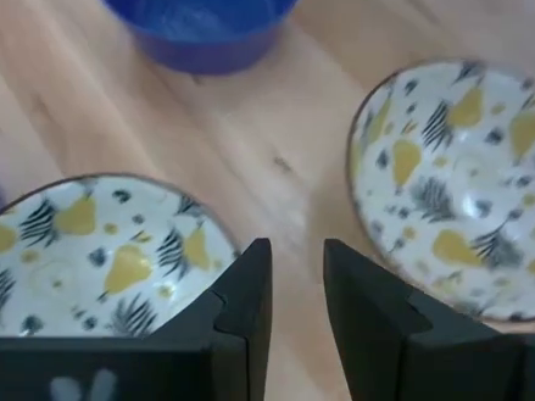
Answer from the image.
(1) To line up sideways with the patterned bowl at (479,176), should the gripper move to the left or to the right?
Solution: right
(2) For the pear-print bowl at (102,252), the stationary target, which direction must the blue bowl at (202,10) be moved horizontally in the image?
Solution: left
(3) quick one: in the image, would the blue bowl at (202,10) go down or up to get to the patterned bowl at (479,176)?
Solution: down
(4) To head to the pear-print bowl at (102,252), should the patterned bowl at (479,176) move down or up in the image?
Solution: down
